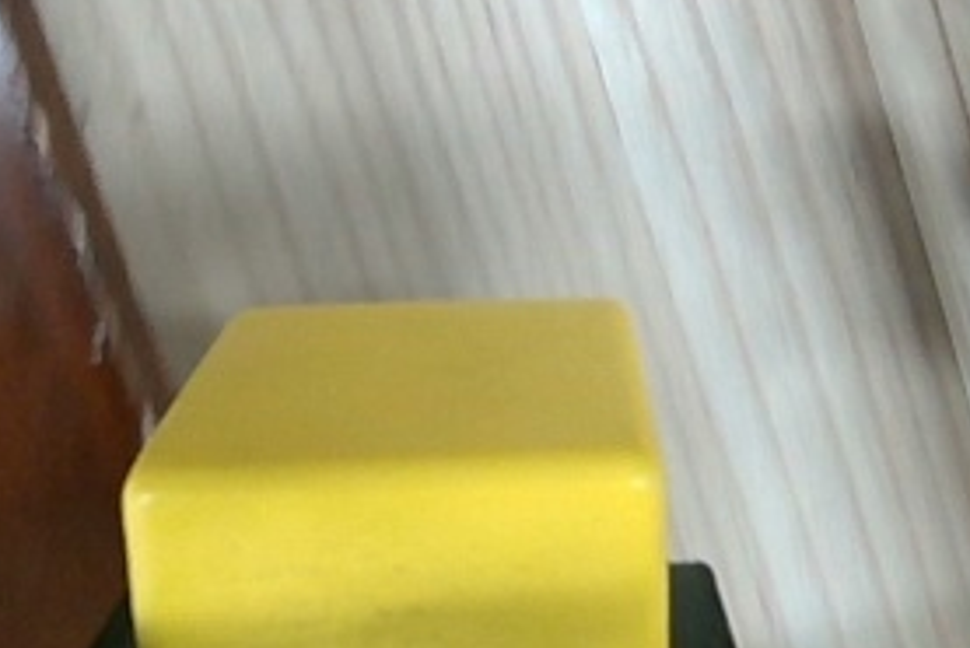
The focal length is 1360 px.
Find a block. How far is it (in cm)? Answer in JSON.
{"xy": [400, 506], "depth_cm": 12.7}
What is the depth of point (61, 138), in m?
0.212
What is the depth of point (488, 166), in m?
0.286
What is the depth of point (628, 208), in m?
0.283
